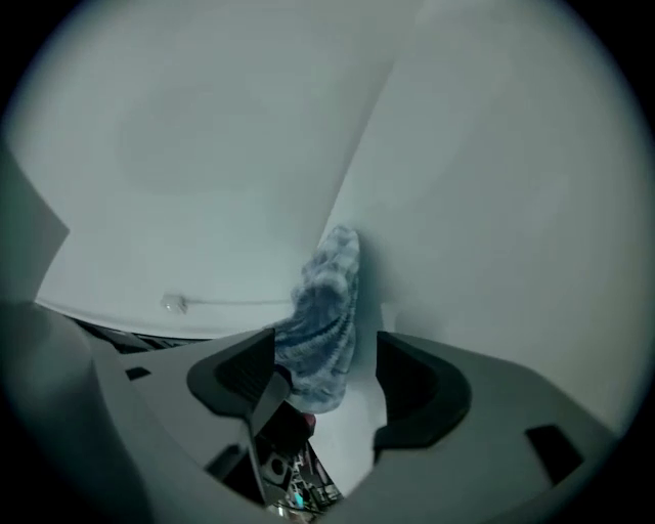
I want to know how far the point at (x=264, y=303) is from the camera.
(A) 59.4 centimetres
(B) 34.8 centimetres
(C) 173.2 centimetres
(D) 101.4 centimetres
A
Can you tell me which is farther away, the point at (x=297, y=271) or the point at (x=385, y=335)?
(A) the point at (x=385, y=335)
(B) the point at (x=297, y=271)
B
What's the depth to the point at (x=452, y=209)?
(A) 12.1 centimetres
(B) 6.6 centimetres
B
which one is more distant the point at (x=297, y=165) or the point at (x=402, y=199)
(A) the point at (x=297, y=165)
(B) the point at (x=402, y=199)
A
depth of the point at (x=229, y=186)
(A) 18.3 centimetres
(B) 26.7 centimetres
B
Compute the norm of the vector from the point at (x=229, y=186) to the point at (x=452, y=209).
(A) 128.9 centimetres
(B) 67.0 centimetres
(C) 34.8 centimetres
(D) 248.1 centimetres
C
